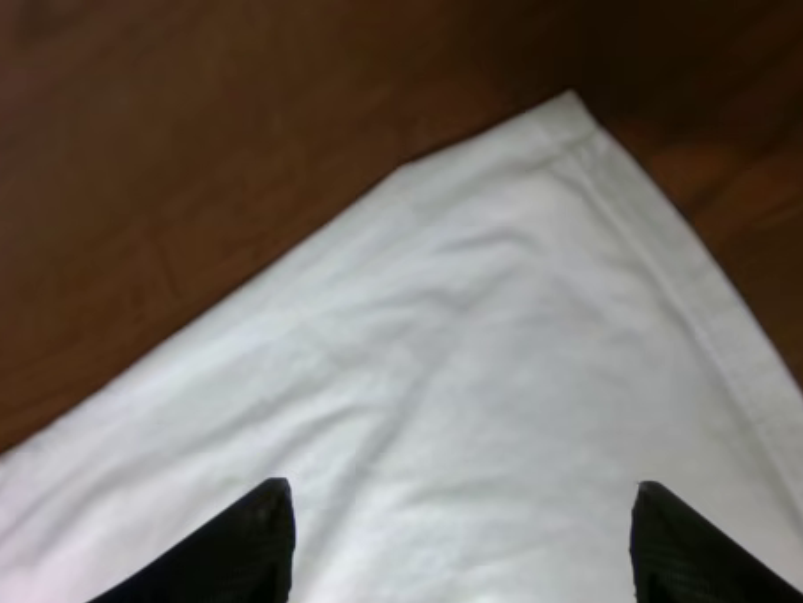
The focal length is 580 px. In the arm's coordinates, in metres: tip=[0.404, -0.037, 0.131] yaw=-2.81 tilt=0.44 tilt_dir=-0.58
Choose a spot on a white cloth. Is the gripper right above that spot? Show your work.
White cloth: pixel (494, 356)
Going straight down, the gripper lands at: (563, 374)
Offset right in the picture ≈ -0.028 m
Offset up in the picture ≈ 0.007 m
Picture right, in the arm's axes = (cos(yaw), sin(yaw)) = (cos(-2.81), sin(-2.81)) = (-0.946, -0.326)
Picture up, in the arm's axes = (-sin(yaw), cos(yaw)) = (0.326, -0.946)
Move = offset right · picture right + offset up · picture up = -0.028 · (-0.946, -0.326) + 0.007 · (0.326, -0.946) = (0.029, 0.003) m
New position = tip + move = (0.404, -0.037) + (0.029, 0.003) = (0.433, -0.034) m
Distance to move = √(0.029² + 0.003²) = 0.029 m
Lined up (within 0.02 m)? 0.029 ≥ 0.02, so no
